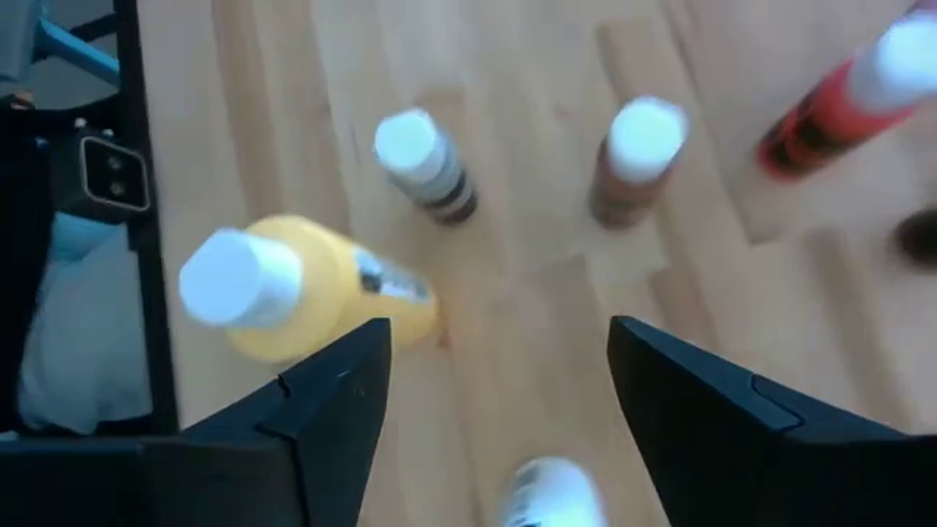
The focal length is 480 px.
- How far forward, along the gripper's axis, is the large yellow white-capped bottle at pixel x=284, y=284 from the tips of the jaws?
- Around 3.5cm forward.
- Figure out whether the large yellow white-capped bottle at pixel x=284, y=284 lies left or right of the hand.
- left
